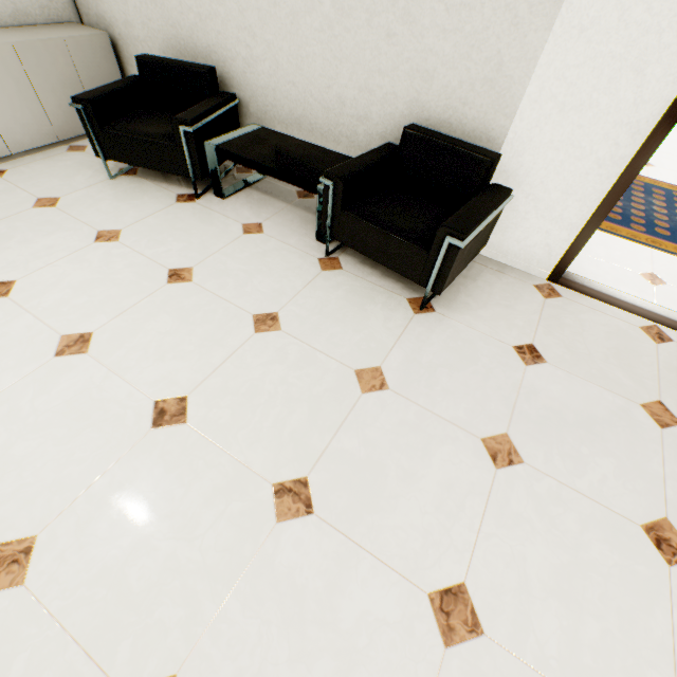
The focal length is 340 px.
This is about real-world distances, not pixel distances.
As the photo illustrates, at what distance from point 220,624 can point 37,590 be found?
2.19ft

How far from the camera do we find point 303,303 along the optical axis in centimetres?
227

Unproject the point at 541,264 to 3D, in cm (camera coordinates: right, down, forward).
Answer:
(158, -57, 265)

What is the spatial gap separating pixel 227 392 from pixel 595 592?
1.82m

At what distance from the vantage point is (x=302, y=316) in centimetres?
219

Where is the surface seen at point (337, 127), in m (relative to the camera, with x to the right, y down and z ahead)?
(0.00, -1.75, 2.80)

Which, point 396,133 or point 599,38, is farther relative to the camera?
point 396,133

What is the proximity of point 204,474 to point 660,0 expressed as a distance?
3071 mm

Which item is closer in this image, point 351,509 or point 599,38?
point 351,509

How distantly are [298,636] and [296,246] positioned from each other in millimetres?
2312

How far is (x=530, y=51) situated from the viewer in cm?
194

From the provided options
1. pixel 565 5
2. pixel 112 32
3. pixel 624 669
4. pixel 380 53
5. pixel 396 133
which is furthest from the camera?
pixel 112 32

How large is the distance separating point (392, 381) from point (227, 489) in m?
1.00

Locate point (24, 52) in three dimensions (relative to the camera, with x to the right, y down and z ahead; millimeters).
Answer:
(-2671, -2437, 2883)

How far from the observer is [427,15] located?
2072 millimetres

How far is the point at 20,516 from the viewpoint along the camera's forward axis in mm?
1347

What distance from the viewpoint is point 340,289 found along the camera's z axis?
239 cm

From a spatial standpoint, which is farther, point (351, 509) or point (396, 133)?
point (396, 133)

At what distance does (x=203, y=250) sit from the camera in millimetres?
2537

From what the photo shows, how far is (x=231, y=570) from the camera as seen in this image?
1.30 m

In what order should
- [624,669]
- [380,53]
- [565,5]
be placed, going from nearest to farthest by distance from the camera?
1. [624,669]
2. [565,5]
3. [380,53]

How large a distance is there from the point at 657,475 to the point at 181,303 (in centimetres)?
281

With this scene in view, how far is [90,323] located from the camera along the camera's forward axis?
2000mm
